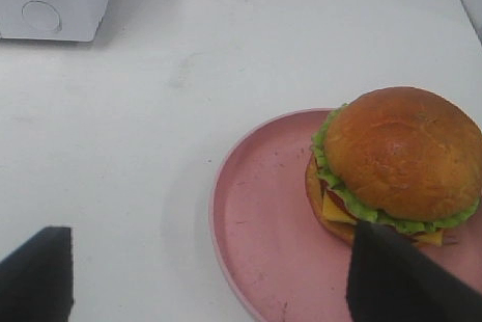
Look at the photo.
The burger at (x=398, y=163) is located 9 inches from the end effector's fingertips.
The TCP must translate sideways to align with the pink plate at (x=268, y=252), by 2 inches to the right.
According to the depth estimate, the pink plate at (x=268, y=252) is 15 inches from the camera.
